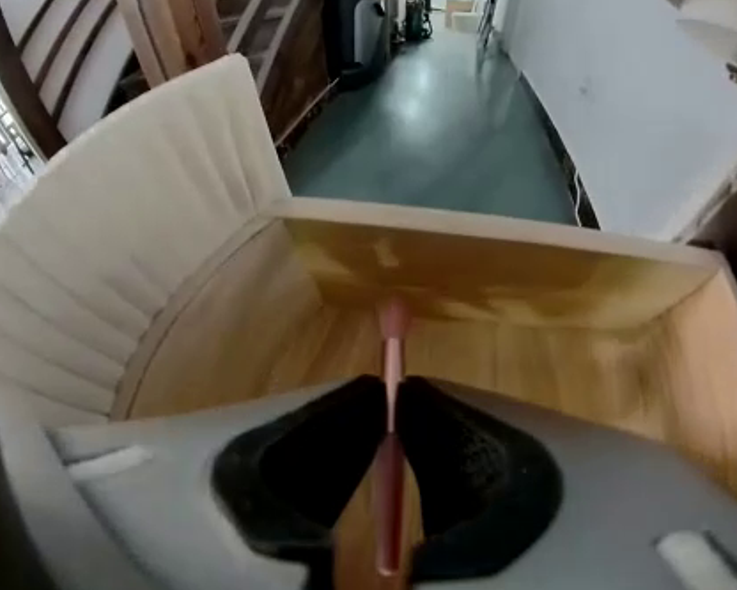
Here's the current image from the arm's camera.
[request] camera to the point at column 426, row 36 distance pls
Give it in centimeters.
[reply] ~223.2 centimeters
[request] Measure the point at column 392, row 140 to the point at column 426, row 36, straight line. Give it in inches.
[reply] ~103.2 inches
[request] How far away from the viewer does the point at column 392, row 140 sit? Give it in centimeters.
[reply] ~116.4 centimeters
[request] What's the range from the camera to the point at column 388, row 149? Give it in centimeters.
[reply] ~113.0 centimeters
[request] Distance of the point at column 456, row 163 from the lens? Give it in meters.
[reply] ~1.087 meters
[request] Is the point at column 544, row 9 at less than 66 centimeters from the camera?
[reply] No
